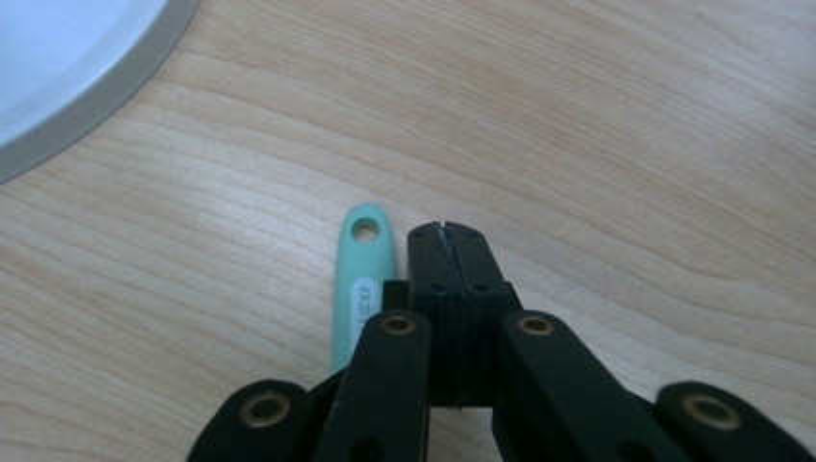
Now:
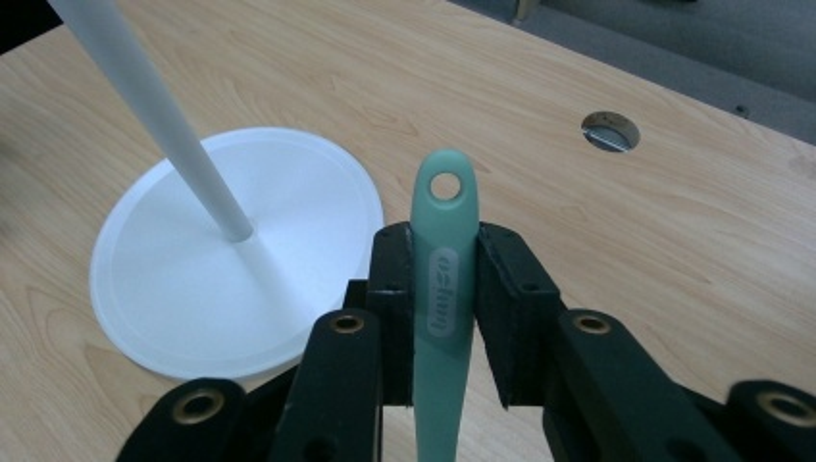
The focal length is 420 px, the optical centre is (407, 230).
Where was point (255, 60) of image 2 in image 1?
out of view
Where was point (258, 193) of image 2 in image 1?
out of view
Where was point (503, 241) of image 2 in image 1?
on the gripper
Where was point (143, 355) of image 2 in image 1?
out of view
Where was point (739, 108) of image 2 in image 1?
out of view
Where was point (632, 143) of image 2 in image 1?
out of view
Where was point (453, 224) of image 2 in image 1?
moved
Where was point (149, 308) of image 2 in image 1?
out of view
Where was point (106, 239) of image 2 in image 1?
out of view
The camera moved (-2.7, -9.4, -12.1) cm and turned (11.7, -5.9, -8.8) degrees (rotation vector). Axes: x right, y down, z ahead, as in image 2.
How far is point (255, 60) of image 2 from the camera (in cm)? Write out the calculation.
Same point in image 1: out of view, so can't triangulate
Depth by eye ≈ 41.9 cm
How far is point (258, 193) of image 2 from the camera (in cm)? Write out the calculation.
Same point in image 1: out of view, so can't triangulate
Depth by eye ≈ 31.9 cm
